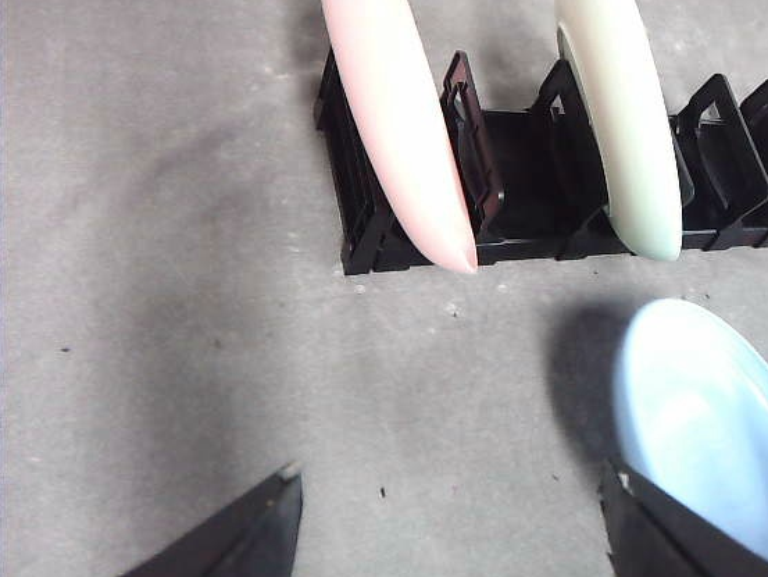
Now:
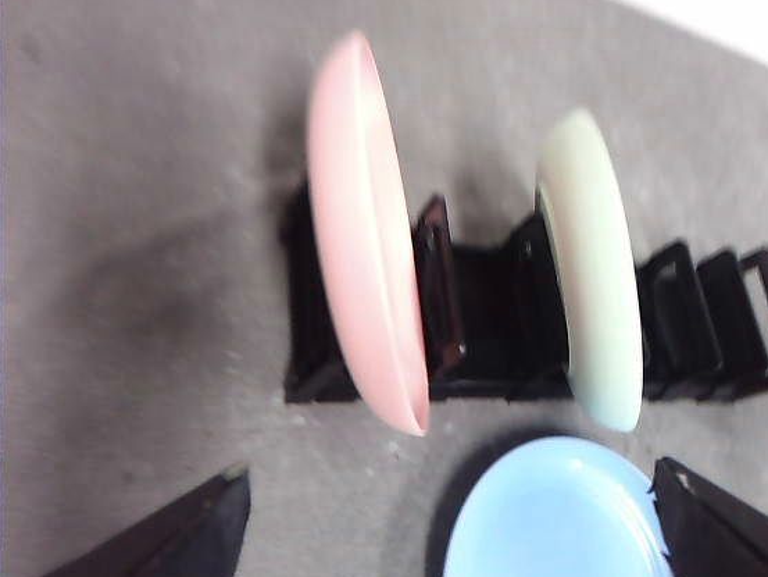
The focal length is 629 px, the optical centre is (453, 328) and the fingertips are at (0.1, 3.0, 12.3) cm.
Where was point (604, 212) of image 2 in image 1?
[623, 32]
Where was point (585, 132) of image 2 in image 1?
out of view
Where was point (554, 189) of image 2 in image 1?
[574, 23]
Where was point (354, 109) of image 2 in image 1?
out of view
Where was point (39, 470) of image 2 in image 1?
[141, 342]
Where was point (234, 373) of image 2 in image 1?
[295, 251]
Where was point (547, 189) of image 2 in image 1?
[567, 25]
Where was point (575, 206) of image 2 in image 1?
[596, 37]
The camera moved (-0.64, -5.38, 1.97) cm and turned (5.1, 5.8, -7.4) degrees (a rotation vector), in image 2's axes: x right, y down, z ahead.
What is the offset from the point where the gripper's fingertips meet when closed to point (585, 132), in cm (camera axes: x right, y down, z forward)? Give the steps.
Same point in image 1: out of view, so can't triangulate
Depth by eye ≈ 33.5 cm
Right of the camera = (x - centre x) × depth / focal length = (585 - 453) × 33.5 / 629 = 7.0 cm
Down from the camera = (y - centre y) × depth / focal length = (132 - 328) × 33.5 / 629 = -10.4 cm
Offset = (right, down, depth) - fingertips = (7.0, -10.4, 33.5) - (0.1, 3.0, 12.3) = (6.9, -13.4, 21.2) cm
Between the fingers? no
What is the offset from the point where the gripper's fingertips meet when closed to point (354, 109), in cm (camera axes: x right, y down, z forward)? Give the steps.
Same point in image 1: out of view, so can't triangulate
Depth by eye ≈ 25.2 cm
Right of the camera = (x - centre x) × depth / focal length = (354 - 453) × 25.2 / 629 = -4.0 cm
Down from the camera = (y - centre y) × depth / focal length = (109 - 328) × 25.2 / 629 = -8.8 cm
Offset = (right, down, depth) - fingertips = (-4.0, -8.8, 25.2) - (0.1, 3.0, 12.3) = (-4.1, -11.8, 12.9) cm
Between the fingers? no
